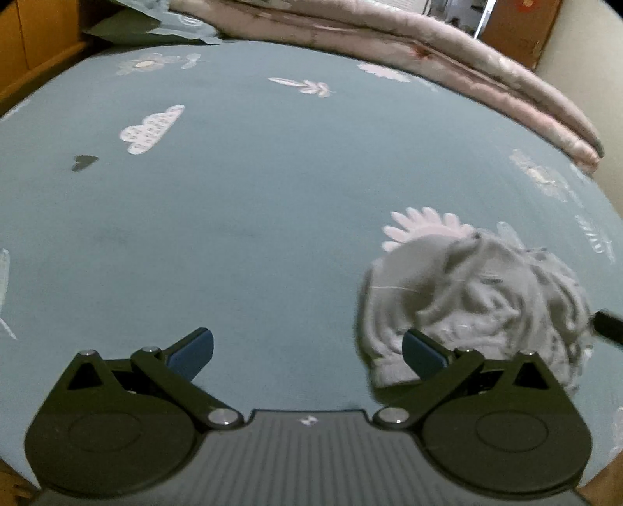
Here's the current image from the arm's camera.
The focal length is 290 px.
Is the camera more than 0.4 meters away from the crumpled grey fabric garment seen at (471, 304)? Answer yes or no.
no
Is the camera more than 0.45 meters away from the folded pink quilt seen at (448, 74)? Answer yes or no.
yes
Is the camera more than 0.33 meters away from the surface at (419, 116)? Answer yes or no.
yes
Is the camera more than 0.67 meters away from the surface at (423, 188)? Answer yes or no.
no
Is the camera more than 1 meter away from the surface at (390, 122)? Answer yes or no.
no
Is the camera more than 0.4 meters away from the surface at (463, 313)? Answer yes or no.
no
